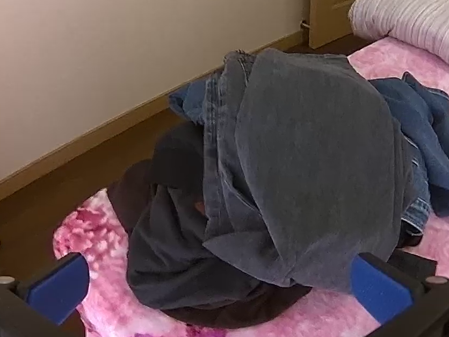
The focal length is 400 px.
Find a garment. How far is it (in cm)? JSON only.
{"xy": [308, 183], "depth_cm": 44.1}
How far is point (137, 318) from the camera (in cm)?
50.7
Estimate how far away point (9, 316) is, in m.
0.076
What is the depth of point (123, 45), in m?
1.450
